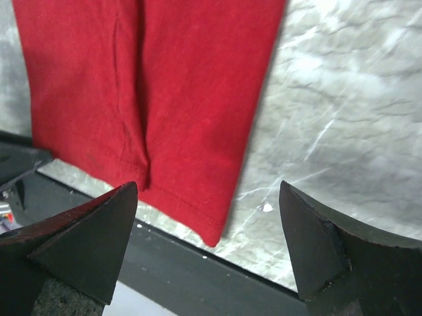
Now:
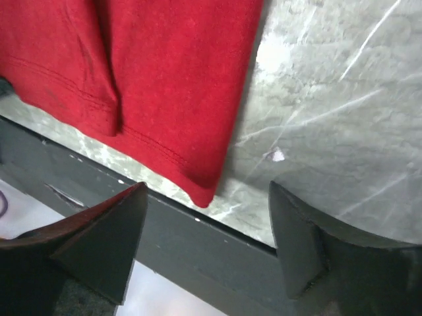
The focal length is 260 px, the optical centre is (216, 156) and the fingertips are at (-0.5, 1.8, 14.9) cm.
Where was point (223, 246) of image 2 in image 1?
[226, 279]
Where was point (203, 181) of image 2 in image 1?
[212, 226]
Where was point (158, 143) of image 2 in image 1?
[178, 197]
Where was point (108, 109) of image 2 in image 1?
[140, 171]
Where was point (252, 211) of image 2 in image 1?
[249, 249]
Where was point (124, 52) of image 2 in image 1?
[157, 133]
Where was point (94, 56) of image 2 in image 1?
[133, 134]
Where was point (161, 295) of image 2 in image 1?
out of view
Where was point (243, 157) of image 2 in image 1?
[242, 208]
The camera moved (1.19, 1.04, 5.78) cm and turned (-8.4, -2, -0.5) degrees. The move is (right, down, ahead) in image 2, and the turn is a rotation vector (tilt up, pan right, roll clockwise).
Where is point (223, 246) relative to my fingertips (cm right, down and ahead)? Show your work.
Match in image 1: (226, 279)
Lens distortion: small, but the parallax is too slight for a reliable depth
Estimated depth ~ 20.0 cm
Right of the camera = (x - centre x) * depth / focal length = (223 - 216) * 20.0 / 260 = 0.5 cm
Down from the camera = (y - centre y) * depth / focal length = (246 - 156) * 20.0 / 260 = 6.9 cm
Offset = (right, down, depth) - fingertips = (0.5, 6.9, 20.0) - (-0.5, 1.8, 14.9) = (1.0, 5.1, 5.1) cm
Between the fingers? no
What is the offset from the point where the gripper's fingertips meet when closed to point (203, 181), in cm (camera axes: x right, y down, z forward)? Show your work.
Match in image 1: (212, 226)
Lens distortion: small
With the camera's turn undone = (212, 226) rotated by (8.4, 2, 0.5) degrees = (221, 186)
Parallax in x = 221 - 203 = 18 px
Pixels from centre = 221 - 216 = 5 px
Depth = (focal length * move right - pixels from centre * move ahead) / parallax = (260 * 1.19 - 5 * 5.78) / 18 = (309.4 - 28.9) / 18 = 280.5 / 18 = 15.6 cm
Right of the camera = (x - centre x) * depth / focal length = (203 - 216) * 15.6 / 260 = -0.8 cm
Down from the camera = (y - centre y) * depth / focal length = (181 - 156) * 15.6 / 260 = 1.5 cm
Offset = (right, down, depth) - fingertips = (-0.8, 1.5, 15.6) - (-0.5, 1.8, 14.9) = (-0.3, -0.3, 0.7) cm
Between the fingers? maybe
